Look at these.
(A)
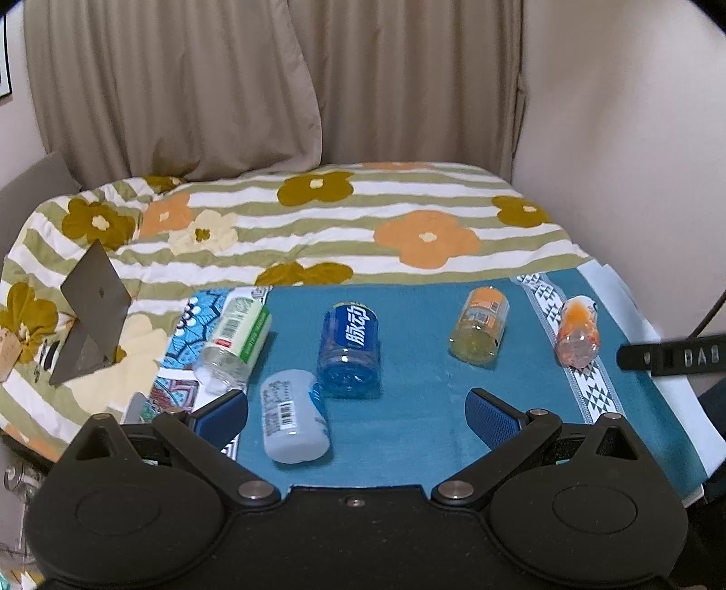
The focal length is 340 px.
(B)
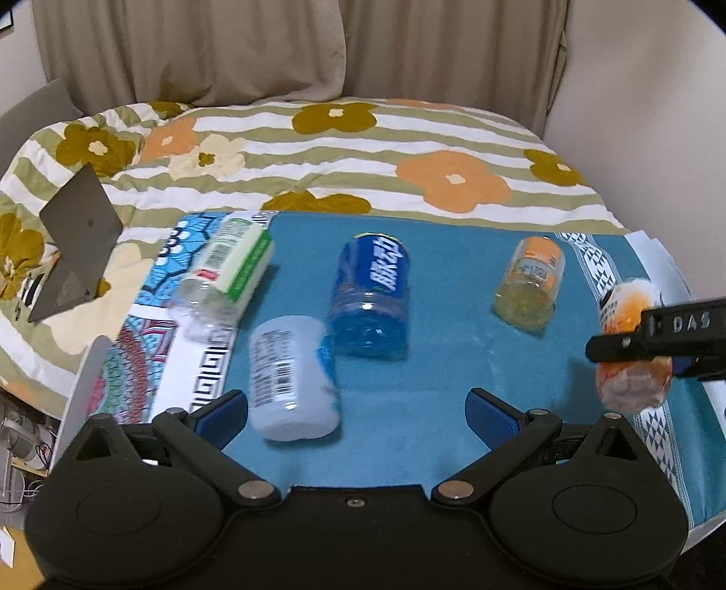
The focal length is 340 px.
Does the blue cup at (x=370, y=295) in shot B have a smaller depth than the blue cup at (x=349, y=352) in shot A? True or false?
True
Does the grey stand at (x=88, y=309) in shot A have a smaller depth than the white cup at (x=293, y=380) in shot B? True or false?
False
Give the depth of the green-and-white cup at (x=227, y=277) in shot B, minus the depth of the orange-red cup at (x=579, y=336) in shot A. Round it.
-8 centimetres
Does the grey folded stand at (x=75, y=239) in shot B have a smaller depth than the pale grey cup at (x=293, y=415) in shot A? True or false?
False
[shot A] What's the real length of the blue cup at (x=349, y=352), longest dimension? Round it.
10 centimetres
